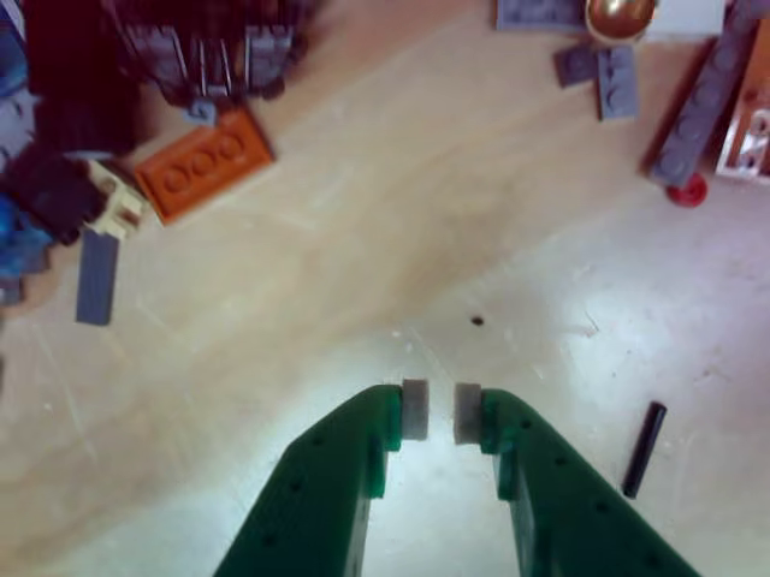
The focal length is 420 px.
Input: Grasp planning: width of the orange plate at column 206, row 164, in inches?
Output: 1.1 inches
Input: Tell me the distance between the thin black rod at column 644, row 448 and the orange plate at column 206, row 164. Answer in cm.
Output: 22.9 centimeters
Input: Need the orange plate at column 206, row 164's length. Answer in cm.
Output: 5.9 centimeters
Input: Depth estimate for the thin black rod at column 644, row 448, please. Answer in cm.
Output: 18.2 centimeters
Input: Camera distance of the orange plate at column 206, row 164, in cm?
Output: 18.6 centimeters
